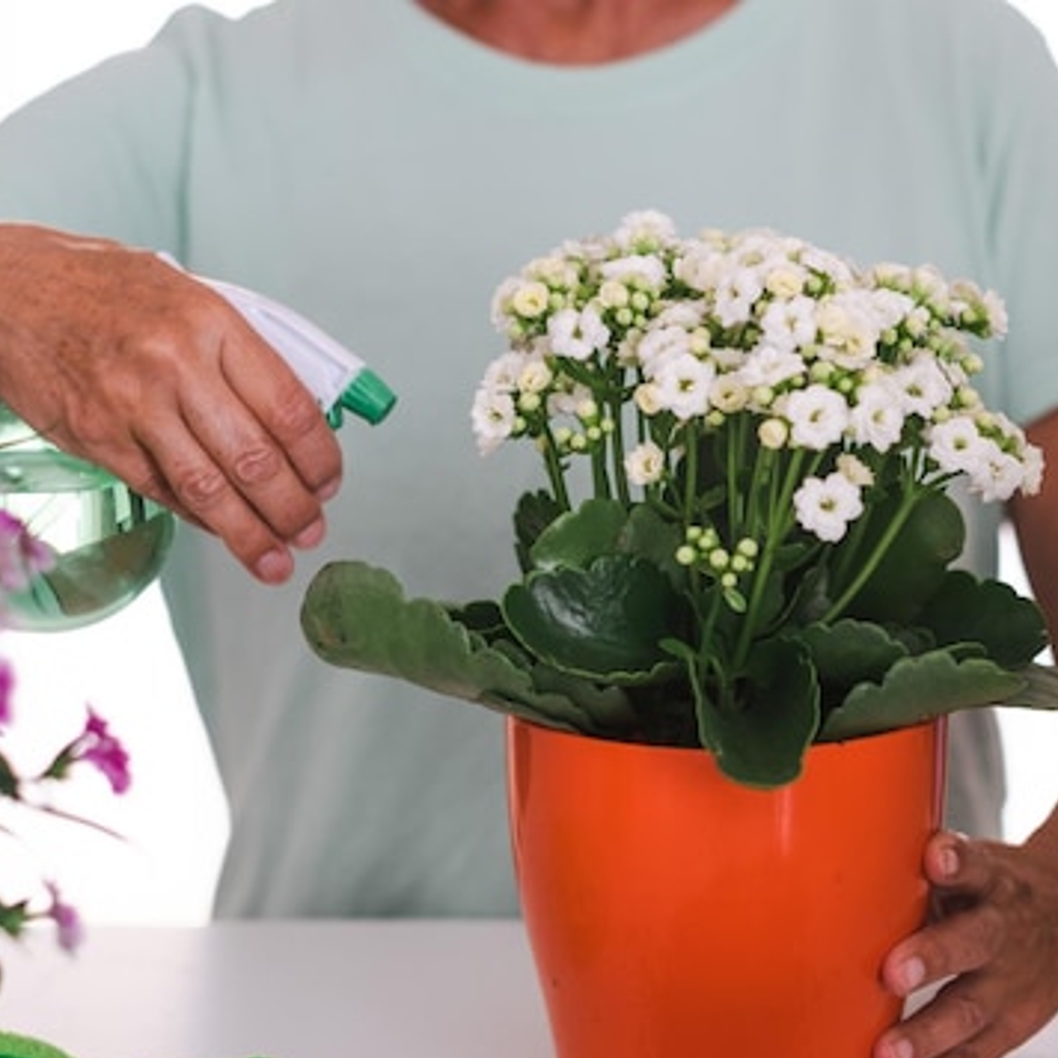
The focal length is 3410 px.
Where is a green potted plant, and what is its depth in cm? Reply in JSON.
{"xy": [723, 658], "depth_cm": 114.5}
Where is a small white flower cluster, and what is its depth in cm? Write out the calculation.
Location: (753, 361)
Edge pixels: (497, 325), (1020, 432)
Size in pixels = √((1020 − 497)² + (432 − 325)²) = 534 px
Real size ≈ 17.6 cm
Distance from the camera = focal length × real size ÷ size in pixels = 3410 × 17.6 ÷ 534 = 112.4 cm
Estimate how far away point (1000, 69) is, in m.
1.677
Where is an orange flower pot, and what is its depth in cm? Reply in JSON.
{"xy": [720, 931], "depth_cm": 115.2}
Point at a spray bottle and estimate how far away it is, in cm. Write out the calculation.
Location: (111, 509)
Edge pixels: (10, 598), (349, 355)
Size in pixels = √((349 − 10)² + (598 − 355)²) = 417 px
Real size ≈ 15.7 cm
Distance from the camera = focal length × real size ÷ size in pixels = 3410 × 15.7 ÷ 417 = 128.4 cm
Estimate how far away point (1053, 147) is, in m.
1.673
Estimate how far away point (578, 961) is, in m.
1.174
